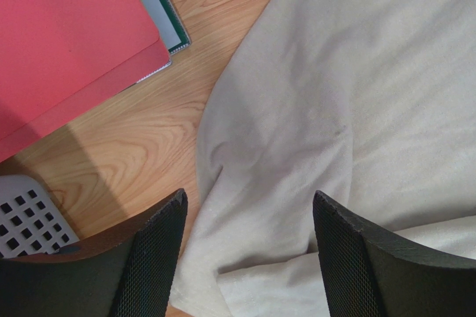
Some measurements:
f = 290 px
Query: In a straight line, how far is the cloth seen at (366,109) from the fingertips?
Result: The Euclidean distance from the gripper fingertips to the cloth is 11.0 cm.
